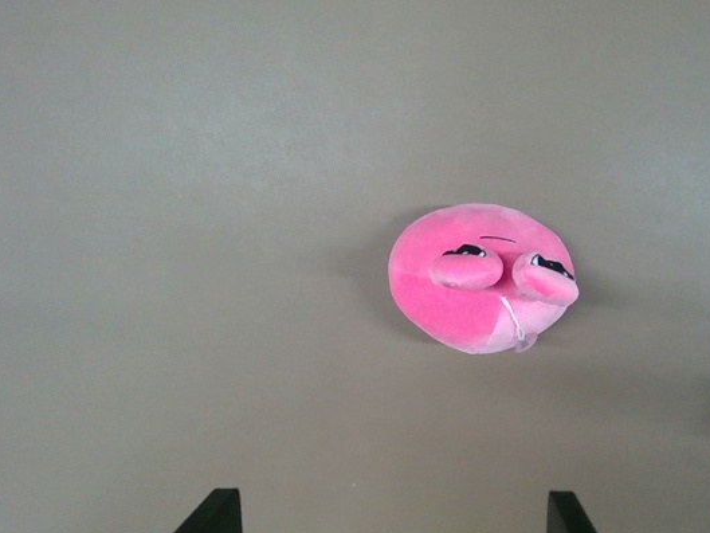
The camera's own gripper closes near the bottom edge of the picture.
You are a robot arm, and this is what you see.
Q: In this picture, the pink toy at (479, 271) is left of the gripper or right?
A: right
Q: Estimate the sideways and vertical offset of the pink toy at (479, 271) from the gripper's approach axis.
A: right by 5.1 cm / up by 8.5 cm
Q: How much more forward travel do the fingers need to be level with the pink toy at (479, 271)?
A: ~26.2 cm
